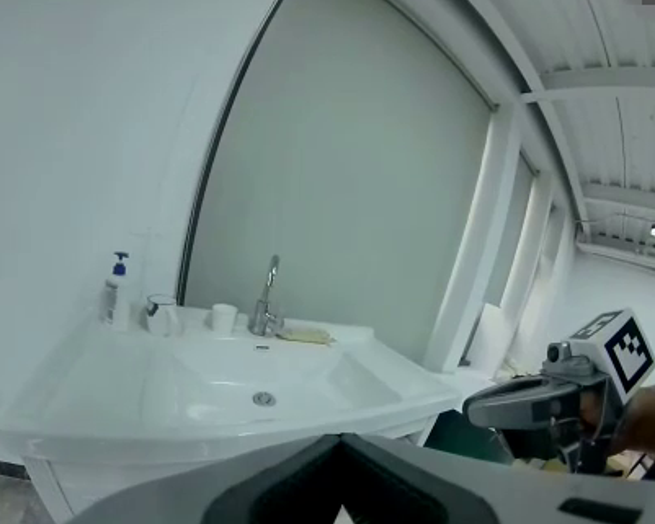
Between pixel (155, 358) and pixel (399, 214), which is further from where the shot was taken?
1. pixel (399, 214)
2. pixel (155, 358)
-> 1.
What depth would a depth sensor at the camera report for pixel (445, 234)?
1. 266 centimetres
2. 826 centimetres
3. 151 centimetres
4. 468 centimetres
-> 3.
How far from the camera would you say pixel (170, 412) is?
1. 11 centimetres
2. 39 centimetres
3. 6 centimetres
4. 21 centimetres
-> 2.
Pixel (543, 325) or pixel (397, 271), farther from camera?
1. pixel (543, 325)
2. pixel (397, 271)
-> 1.
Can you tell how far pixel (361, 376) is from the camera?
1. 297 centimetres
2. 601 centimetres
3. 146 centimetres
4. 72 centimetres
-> 4.
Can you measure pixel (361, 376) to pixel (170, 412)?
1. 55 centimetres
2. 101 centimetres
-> 1.
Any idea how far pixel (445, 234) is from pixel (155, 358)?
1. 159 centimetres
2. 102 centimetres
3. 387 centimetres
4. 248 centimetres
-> 1.
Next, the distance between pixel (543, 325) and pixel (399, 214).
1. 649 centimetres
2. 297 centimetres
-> 2.
